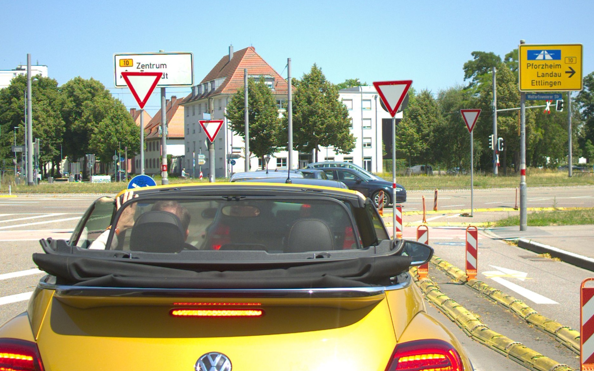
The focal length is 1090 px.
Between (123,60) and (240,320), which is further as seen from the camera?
(123,60)

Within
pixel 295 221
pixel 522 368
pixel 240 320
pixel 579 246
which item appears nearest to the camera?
pixel 240 320

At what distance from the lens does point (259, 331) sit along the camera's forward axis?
11.4ft

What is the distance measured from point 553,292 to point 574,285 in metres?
0.91

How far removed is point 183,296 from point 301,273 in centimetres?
45

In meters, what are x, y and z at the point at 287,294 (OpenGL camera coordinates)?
(-0.03, -0.36, -3.64)

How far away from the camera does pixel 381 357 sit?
3411mm

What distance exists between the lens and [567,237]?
23.1 metres

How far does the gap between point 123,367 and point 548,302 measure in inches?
395

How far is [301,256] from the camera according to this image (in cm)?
463

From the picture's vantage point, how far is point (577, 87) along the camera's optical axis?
25590 mm

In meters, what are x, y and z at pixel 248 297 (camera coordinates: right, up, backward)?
(-0.16, -0.37, -3.64)

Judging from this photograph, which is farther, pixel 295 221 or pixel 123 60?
pixel 123 60

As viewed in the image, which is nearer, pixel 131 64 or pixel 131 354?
pixel 131 354

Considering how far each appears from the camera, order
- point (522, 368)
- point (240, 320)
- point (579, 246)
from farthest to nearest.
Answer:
1. point (579, 246)
2. point (522, 368)
3. point (240, 320)

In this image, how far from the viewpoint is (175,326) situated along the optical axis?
3.47 metres

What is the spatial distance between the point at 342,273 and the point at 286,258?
83 cm

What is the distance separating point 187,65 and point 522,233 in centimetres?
865

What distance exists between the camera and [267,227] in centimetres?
466

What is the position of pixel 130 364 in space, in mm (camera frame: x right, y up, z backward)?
(-514, -550, -3368)

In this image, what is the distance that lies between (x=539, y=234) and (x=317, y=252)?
69.0 ft

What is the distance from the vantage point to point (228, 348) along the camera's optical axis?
11.1 ft

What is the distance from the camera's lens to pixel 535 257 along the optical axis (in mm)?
19342
